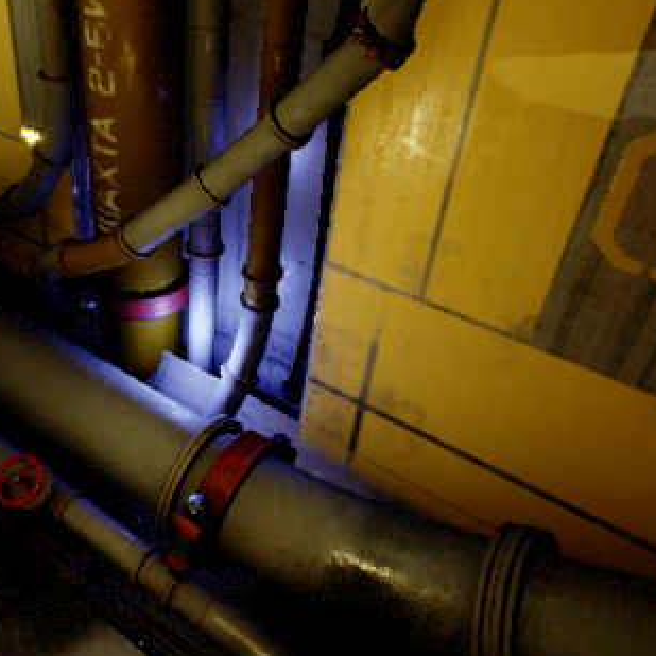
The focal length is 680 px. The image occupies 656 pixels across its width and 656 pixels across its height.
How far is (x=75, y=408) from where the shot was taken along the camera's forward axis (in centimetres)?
496

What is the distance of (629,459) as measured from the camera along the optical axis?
4.37 meters

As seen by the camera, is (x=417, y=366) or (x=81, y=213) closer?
(x=417, y=366)

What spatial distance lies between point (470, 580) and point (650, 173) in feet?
7.38

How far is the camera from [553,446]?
4573 mm

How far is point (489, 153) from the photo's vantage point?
3726 millimetres

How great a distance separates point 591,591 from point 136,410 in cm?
296

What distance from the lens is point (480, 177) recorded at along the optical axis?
12.5 feet

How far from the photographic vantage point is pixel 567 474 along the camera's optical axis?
464 centimetres

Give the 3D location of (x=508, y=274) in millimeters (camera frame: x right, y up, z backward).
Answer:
(981, 324, -4069)

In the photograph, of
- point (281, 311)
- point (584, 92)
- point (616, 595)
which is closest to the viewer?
point (584, 92)

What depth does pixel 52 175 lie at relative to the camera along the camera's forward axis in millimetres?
5163

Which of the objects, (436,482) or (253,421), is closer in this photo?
(436,482)

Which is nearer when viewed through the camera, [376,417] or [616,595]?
[616,595]

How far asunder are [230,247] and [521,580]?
124 inches

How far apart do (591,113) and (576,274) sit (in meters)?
0.88

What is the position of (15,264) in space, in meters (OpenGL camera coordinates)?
(-3.21, 0.64, -6.51)

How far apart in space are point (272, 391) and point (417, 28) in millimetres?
3626

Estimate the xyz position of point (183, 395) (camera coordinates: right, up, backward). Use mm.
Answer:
(-1302, -588, -6003)

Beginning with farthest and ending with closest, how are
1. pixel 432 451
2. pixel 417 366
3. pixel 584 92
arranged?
pixel 432 451
pixel 417 366
pixel 584 92

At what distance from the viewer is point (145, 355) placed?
5924mm

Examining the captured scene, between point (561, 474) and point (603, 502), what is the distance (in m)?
0.26

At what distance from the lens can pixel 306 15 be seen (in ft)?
13.8
